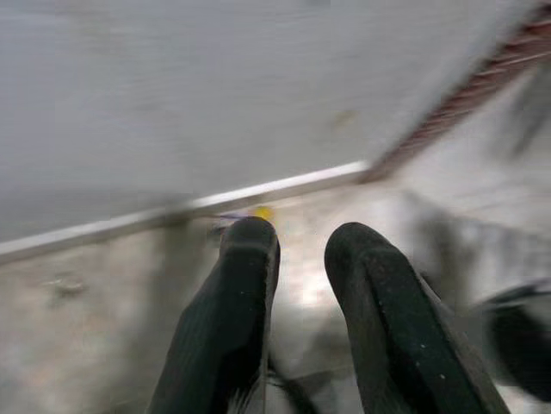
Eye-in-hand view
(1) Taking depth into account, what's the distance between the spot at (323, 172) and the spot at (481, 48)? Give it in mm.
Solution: 316 mm or so.
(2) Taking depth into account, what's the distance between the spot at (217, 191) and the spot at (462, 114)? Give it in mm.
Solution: 371 mm or so.
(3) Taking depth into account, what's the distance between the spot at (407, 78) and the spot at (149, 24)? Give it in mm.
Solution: 239 mm or so.
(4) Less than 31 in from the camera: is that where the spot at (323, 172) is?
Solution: yep
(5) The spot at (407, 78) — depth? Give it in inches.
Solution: About 13.1 in from the camera.
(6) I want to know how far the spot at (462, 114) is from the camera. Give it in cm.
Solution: Its depth is about 38.0 cm.
